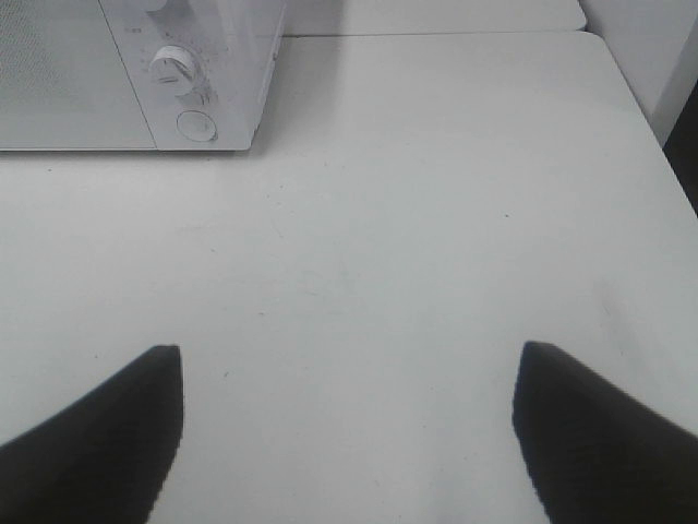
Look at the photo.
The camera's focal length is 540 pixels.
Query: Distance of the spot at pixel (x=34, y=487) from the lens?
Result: About 67 mm.
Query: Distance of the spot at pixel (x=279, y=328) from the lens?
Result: About 413 mm.
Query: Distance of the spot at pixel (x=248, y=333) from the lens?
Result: About 412 mm.
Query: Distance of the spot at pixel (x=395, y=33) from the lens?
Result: About 697 mm.
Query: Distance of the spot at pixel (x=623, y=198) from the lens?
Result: About 494 mm.
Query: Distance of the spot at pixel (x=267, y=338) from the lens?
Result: About 407 mm.
